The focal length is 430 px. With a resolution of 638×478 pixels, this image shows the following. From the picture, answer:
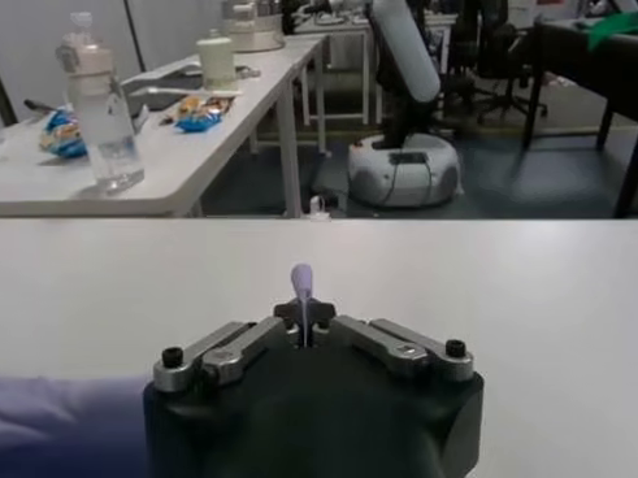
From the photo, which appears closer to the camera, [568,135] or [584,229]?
[584,229]

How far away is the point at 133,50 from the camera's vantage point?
2.736 meters

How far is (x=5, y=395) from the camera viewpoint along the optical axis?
0.971 feet

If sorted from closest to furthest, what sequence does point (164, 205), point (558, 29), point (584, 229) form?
point (584, 229)
point (164, 205)
point (558, 29)

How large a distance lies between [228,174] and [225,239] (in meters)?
2.394

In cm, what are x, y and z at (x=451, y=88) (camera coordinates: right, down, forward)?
(88.9, -100.6, 290.2)

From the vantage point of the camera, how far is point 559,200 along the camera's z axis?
87.56 inches

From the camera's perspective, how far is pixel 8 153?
32.51 inches

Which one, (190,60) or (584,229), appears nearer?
(584,229)

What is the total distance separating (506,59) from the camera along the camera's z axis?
3220 millimetres

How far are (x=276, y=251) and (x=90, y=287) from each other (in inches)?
7.24

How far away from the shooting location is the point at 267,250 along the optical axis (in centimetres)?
45.1

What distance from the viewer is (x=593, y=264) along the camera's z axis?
1.305ft

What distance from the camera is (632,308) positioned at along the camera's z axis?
342 millimetres

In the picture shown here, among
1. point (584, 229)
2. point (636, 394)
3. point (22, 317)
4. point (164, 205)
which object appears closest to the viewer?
point (636, 394)

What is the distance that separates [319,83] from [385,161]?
3.809 ft

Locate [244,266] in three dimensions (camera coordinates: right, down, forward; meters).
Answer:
(-0.074, 0.028, 0.427)

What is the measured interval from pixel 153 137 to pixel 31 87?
1588 mm

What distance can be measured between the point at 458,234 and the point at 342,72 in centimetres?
401.4

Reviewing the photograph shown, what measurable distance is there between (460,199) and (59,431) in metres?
2.254

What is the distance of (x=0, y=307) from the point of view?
39.4 cm

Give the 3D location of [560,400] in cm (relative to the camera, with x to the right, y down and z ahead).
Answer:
(15.4, 10.3, 27.3)

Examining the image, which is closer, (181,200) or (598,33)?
(181,200)
